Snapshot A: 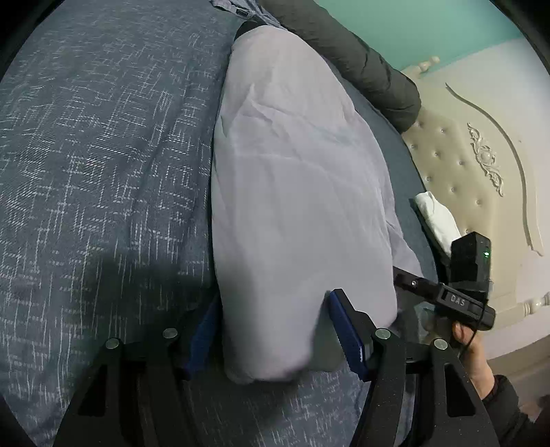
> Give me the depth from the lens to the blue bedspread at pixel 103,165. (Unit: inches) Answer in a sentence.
Its depth is about 3.1 in.
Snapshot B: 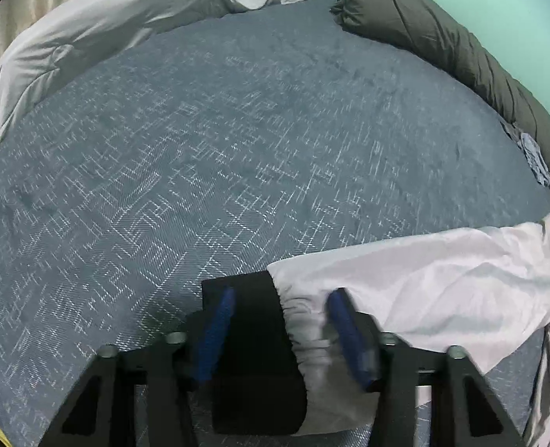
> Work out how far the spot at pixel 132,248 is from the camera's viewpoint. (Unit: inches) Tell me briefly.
Estimated at 5.1 in.
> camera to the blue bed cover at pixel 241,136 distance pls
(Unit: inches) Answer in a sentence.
That's 7.6 in.
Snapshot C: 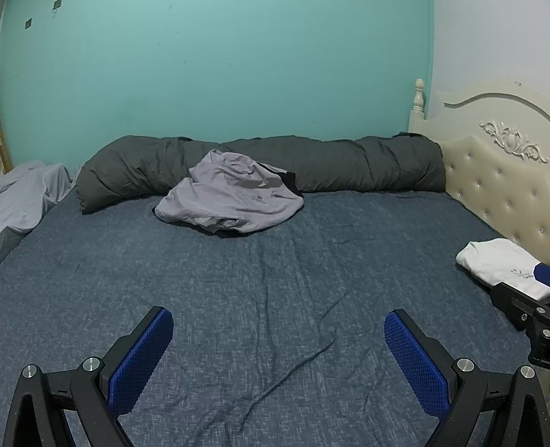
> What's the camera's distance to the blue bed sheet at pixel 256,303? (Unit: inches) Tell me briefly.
About 22.5 in.
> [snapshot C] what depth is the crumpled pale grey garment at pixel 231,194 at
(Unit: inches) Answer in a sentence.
Its depth is about 34.5 in.
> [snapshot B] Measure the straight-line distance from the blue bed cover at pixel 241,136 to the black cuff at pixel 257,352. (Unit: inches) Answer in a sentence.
It's about 6.4 in.
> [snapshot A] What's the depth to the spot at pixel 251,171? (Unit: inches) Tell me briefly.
Maybe 4.4 in.
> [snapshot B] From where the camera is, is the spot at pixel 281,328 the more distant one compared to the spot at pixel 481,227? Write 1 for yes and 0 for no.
0
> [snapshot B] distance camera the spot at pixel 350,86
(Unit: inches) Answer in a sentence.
It's 11.5 in away.
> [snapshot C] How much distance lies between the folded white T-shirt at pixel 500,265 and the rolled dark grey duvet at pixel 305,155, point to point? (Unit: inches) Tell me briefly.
35.1 in
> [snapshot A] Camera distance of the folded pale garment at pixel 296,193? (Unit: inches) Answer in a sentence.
It's roughly 4.7 in from the lens.
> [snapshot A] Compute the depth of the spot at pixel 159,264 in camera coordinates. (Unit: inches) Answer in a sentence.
It's 3.6 in away.
